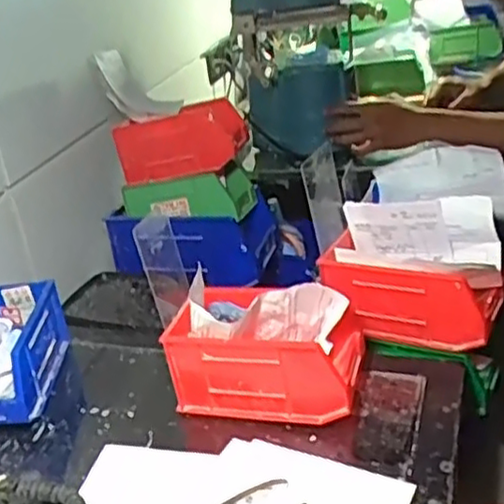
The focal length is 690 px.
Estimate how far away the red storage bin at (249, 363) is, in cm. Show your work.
Opposite edges: (159, 341), (363, 359)
Physical size ≈ 19.7 cm
Size in the image = sqrt((363 - 159)^2 + (359 - 341)^2) = 205 px
Depth = focal length * physical size / size in the image = 690 * 19.7 / 205 = 66.3 cm
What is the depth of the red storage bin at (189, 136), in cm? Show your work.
Opposite edges: (117, 156), (247, 127)
Physical size ≈ 18.8 cm
Size in the image = sqrt((247 - 117)^2 + (156 - 127)^2) = 133 px
Depth = focal length * physical size / size in the image = 690 * 18.8 / 133 = 97.5 cm
